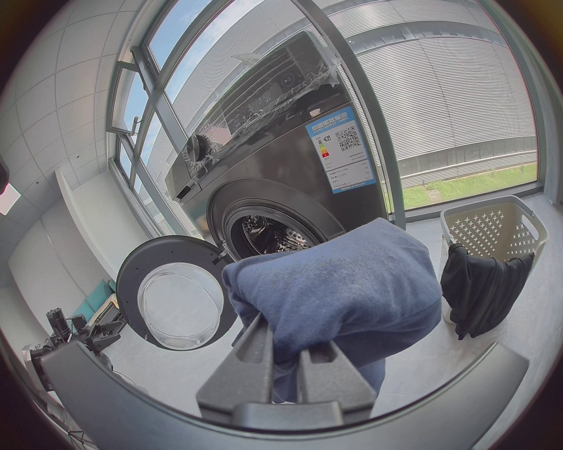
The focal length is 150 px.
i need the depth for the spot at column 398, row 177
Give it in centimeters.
66.7 centimeters

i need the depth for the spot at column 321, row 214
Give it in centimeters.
26.9 centimeters

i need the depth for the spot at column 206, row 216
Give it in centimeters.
44.7 centimeters

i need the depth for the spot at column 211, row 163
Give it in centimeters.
29.8 centimeters

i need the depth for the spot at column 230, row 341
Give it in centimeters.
72.4 centimeters

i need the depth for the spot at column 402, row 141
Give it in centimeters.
67.0 centimeters

